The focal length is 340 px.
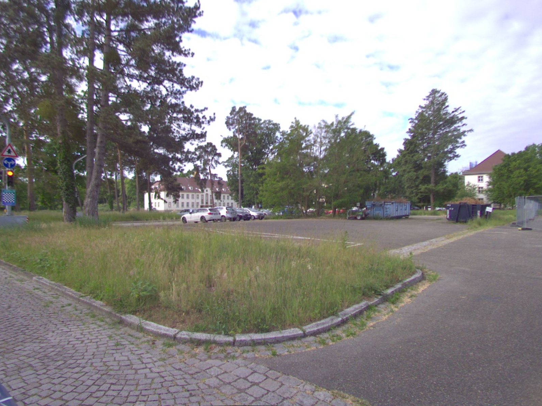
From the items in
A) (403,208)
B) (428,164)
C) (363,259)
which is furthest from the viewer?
(428,164)

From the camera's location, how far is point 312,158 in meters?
34.9

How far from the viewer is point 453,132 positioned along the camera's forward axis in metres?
83.1

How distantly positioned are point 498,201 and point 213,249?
75.2 metres

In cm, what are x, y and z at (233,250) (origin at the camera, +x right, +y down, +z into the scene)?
(-83, 101, 738)

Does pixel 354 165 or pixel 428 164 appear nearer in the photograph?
pixel 354 165

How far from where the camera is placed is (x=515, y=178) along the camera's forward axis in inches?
2586

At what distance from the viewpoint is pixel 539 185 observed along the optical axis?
63.9 metres

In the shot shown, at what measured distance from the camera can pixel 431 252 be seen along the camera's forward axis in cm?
1176

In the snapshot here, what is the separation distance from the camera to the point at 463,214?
2897 cm

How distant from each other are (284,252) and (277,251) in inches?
5.2

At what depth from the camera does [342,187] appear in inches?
1361

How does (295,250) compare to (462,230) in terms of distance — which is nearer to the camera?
(295,250)

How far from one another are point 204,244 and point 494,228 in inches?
859

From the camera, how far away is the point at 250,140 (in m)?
73.0

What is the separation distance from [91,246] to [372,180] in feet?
93.5

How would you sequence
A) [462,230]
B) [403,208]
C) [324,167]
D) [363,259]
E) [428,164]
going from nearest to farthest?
1. [363,259]
2. [462,230]
3. [324,167]
4. [403,208]
5. [428,164]

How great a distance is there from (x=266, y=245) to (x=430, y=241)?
428 inches

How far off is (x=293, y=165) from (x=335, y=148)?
485 cm

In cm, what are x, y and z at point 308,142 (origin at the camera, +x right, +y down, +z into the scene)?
(399, -638, 3674)

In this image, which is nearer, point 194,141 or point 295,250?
point 295,250

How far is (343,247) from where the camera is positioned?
25.3ft

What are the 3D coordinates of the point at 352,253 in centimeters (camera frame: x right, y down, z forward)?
(191, 115, 810)
